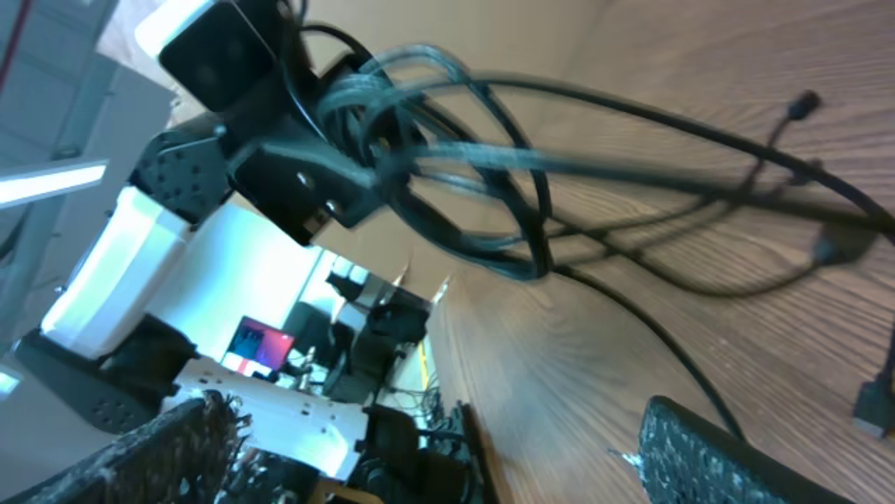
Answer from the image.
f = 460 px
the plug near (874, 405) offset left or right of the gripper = 23.3 centimetres to the right.
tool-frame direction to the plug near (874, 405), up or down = Down.
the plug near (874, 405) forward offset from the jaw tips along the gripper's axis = 11.8 centimetres.
